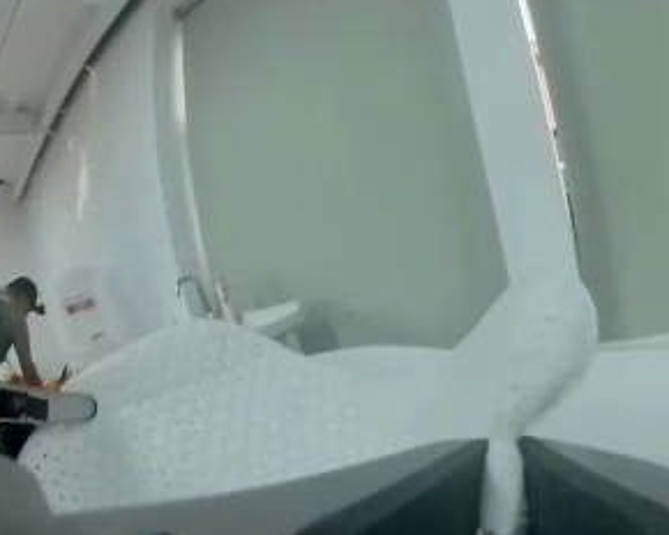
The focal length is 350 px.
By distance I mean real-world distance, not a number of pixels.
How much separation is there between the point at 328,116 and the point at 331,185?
27.1cm

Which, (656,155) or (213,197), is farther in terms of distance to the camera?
(213,197)

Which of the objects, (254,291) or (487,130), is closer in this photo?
(487,130)

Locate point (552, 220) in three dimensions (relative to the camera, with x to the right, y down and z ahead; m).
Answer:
(0.584, -0.138, 0.823)

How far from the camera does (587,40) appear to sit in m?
0.77

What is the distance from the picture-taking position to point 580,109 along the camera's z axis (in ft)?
2.70

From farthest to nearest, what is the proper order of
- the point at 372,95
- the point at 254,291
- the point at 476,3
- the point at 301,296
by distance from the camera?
the point at 254,291
the point at 301,296
the point at 372,95
the point at 476,3

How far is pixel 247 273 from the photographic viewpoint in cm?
180.1

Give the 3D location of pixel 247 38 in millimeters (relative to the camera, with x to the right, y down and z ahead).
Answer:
(-486, -1053, 1609)

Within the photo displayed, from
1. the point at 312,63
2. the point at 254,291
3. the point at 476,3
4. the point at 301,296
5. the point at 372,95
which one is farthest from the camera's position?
the point at 254,291

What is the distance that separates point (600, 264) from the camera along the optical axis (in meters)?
0.86

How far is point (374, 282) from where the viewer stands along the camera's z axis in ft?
4.48

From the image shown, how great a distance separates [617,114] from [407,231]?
2.690 feet

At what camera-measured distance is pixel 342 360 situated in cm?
115.9

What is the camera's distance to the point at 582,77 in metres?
0.80

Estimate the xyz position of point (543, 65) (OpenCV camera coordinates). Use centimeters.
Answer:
(54.2, -60.5, 79.2)

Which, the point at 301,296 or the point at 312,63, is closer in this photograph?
the point at 312,63

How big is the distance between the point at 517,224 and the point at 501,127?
0.960 feet

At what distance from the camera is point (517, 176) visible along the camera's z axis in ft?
2.85

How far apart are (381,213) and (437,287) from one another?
1.117 ft

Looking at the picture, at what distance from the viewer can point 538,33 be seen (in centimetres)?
85.8

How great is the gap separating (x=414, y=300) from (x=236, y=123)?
1.18 m

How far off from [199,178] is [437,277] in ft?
4.53
